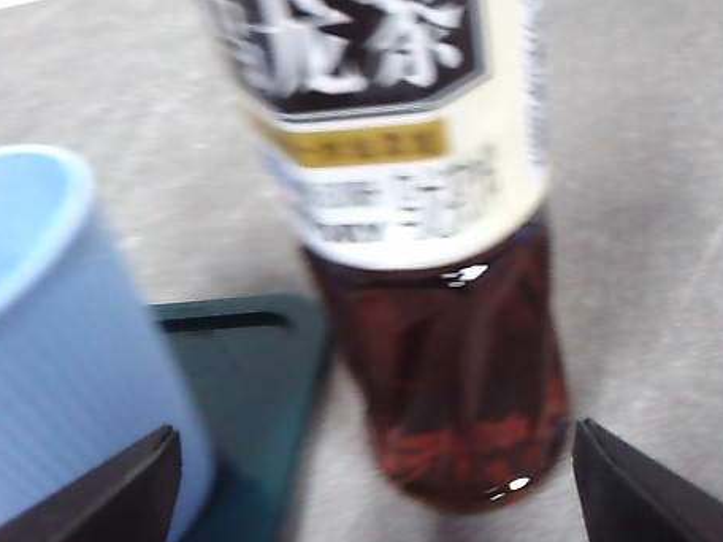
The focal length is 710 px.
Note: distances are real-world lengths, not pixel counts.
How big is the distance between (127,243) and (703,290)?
252mm

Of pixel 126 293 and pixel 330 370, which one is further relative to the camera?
pixel 330 370

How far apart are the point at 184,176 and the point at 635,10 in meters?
0.258

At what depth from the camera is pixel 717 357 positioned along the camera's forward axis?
0.219m

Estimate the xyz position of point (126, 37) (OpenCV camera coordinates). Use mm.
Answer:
(-177, -177, 546)

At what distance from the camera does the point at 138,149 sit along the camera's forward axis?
41.2 centimetres

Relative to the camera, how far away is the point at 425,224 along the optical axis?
0.138 metres

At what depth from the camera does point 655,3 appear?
15.21 inches

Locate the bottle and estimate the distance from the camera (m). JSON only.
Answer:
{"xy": [411, 213], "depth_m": 0.136}

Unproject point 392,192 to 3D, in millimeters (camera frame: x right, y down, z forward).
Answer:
(6, -15, 133)

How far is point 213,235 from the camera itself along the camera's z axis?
33.4 centimetres

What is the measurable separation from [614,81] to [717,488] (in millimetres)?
215

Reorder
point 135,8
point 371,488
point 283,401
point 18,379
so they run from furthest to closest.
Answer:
1. point 135,8
2. point 283,401
3. point 371,488
4. point 18,379

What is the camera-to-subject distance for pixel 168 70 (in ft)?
1.586

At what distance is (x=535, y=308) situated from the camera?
0.569 feet

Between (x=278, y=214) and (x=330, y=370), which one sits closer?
(x=330, y=370)

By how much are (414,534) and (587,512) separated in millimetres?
98

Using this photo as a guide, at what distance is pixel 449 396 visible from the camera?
0.176 metres
